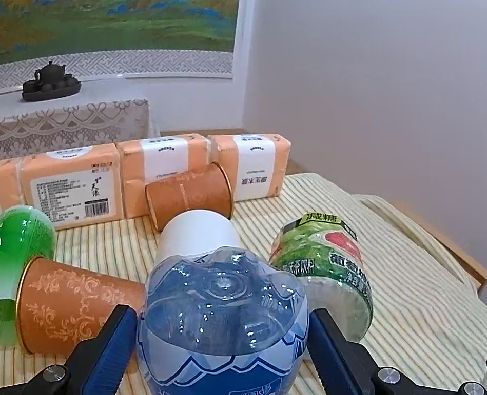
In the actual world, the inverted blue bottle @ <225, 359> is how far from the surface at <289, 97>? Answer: They're about 152.0 centimetres apart.
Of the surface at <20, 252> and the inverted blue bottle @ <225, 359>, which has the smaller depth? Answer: The inverted blue bottle @ <225, 359> is nearer the lens.
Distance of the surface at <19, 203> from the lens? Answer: I'd estimate 27.8 centimetres.
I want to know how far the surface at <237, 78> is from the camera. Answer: That's 177.9 centimetres.
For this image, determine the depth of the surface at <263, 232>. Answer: I'd estimate 37.4 centimetres.
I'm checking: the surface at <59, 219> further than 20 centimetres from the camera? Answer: yes
